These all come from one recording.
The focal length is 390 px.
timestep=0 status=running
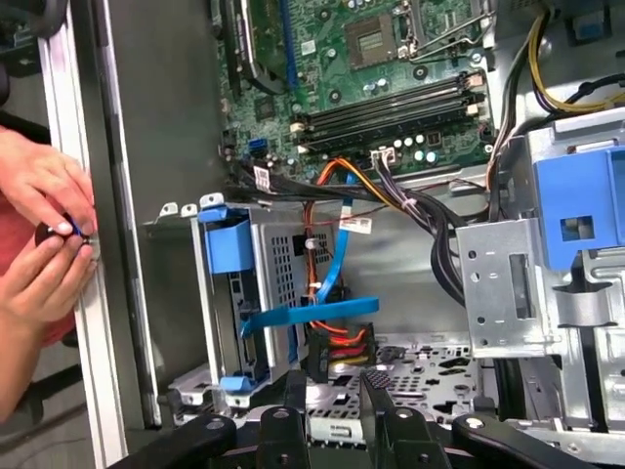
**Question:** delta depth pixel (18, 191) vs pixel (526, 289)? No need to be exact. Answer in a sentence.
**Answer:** Depth difference is 284 millimeters.

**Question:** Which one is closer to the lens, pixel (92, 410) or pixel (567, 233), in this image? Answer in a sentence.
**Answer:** Pixel (567, 233) is closest.

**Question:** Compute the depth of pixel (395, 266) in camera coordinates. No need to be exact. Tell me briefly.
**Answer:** Somewhere near 353 millimeters.

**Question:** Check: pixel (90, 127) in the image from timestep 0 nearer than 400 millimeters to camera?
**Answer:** Yes

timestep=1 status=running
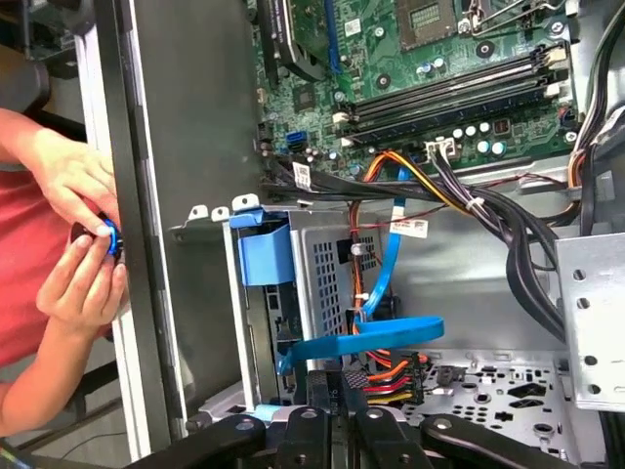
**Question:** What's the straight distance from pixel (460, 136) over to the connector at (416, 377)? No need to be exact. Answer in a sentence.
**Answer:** I get 176 millimeters.

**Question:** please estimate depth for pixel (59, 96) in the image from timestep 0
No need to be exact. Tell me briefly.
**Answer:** 520 millimeters or so.

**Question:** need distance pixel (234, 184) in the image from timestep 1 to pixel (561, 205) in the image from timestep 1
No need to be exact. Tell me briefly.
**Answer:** Somewhere around 241 millimeters.

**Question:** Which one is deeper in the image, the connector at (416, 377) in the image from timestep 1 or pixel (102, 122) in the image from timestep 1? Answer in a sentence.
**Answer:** The more distant is pixel (102, 122) in the image from timestep 1.

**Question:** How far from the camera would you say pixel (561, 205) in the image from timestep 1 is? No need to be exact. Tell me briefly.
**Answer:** Estimated at 269 millimeters.

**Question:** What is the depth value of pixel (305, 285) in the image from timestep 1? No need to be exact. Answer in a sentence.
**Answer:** I'd say 206 millimeters.

